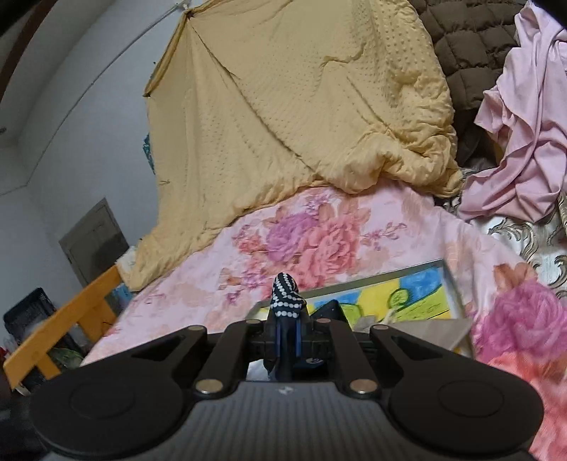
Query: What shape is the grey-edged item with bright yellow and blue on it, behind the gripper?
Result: Roughly rectangular
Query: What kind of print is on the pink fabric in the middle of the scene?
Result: It has a floral print with large pink blossoms.
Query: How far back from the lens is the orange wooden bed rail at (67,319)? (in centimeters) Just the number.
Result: 49.0
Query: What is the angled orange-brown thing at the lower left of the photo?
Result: It is a wooden rail with short upright posts.
